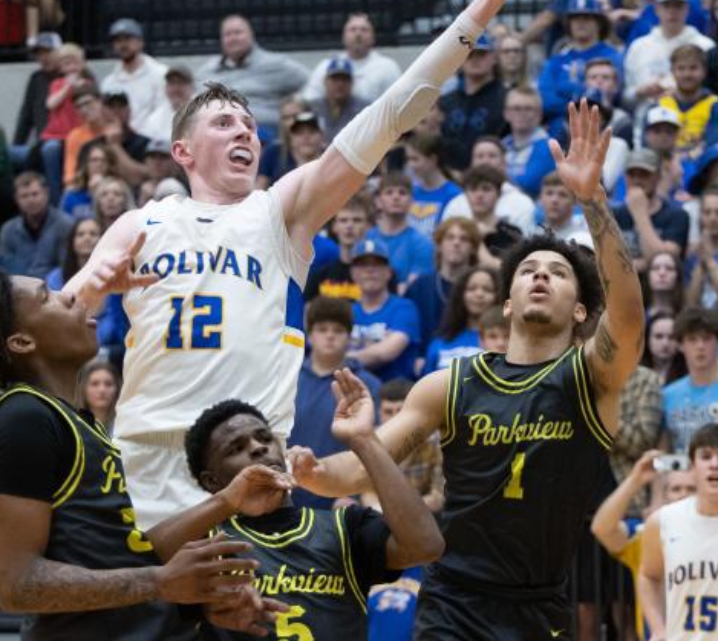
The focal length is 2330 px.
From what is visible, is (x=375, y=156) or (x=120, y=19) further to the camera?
(x=120, y=19)

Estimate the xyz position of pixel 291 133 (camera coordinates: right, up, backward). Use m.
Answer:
(-0.41, 1.15, -14.33)

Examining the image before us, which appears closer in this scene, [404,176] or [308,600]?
[308,600]

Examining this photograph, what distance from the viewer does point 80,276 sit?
642 cm

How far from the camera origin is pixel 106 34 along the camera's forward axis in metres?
19.6

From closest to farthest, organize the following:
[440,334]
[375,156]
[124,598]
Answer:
[124,598] → [375,156] → [440,334]

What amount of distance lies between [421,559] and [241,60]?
10.3 metres

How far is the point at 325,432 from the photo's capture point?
1184cm

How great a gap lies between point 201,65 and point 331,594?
40.2 feet

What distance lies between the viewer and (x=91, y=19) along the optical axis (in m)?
19.5

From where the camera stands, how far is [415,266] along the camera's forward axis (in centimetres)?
1358

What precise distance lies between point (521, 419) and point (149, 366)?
4.23 feet

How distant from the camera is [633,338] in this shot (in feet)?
23.1

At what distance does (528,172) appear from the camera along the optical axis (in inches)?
561

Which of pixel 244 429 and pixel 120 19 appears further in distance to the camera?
pixel 120 19

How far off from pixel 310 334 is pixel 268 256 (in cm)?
524

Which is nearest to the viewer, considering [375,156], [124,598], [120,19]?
[124,598]

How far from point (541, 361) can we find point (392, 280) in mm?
5828

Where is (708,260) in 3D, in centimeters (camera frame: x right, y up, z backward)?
(189, 32, -1276)

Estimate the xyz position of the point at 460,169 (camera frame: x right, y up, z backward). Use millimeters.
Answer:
(639, 960, -14841)

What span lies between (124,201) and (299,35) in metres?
4.78

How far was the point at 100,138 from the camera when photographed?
15.7 m

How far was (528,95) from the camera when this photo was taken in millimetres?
14514
